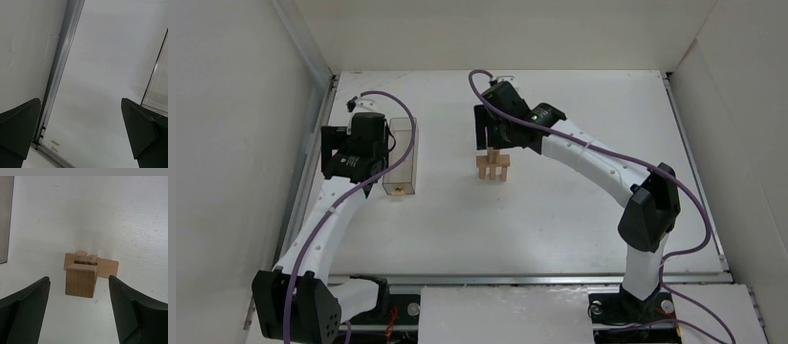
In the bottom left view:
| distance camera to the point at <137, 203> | 29 cm |
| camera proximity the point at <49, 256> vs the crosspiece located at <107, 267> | The crosspiece located at <107, 267> |
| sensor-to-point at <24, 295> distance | 9 cm |
